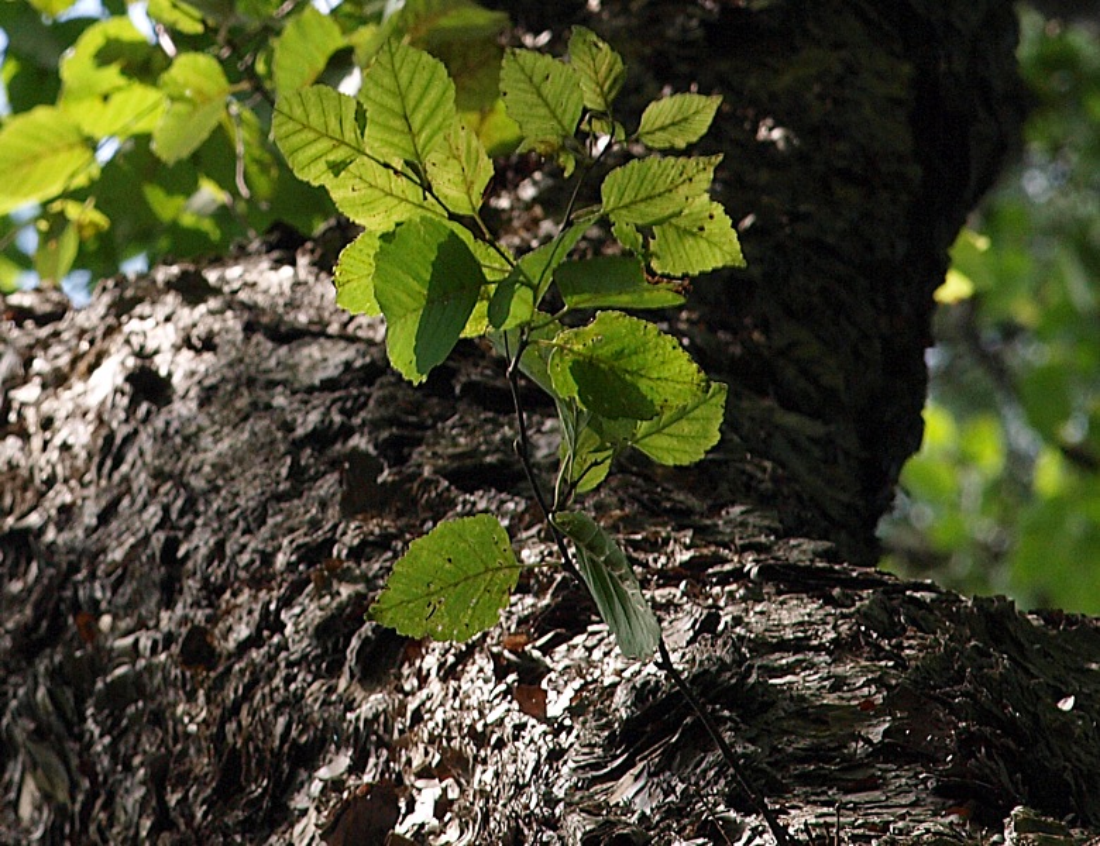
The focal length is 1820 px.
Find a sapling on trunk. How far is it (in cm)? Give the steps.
Position in the image: (505, 298)
Endpoints: (437, 61), (781, 839)
Span in the image = √((781 - 437)² + (839 - 61)²) = 851 px
Actual span ≈ 34.9 cm
Depth = focal length × actual span / span in the image = 1820 × 34.9 / 851 = 74.6 cm
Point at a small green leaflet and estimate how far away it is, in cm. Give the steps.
Position in the image: (425, 293)
Endpoints: (415, 382), (432, 219)
Span in the image = √((432 - 415)² + (382 - 219)²) = 164 px
Actual span ≈ 6.5 cm
Depth = focal length × actual span / span in the image = 1820 × 6.5 / 164 = 72.1 cm
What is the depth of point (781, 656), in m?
0.82
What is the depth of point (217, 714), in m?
0.94
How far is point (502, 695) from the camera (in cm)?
84.5
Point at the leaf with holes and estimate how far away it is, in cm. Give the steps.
Position in the image: (624, 368)
Endpoints: (550, 354), (707, 384)
Span in the image = √((707 - 550)² + (384 - 354)²) = 160 px
Actual span ≈ 6.4 cm
Depth = focal length × actual span / span in the image = 1820 × 6.4 / 160 = 72.8 cm
